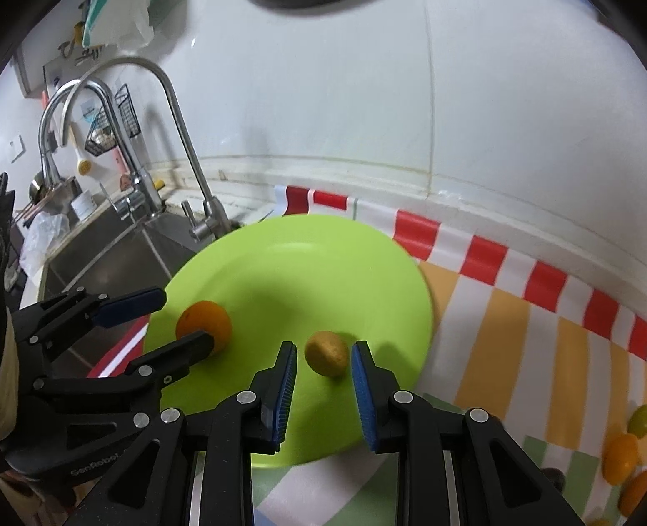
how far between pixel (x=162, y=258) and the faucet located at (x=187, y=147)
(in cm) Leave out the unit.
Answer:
17.6
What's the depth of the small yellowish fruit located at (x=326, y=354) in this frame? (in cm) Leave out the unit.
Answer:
13.5
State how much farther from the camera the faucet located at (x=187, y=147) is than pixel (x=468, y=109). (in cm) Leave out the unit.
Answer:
7.6
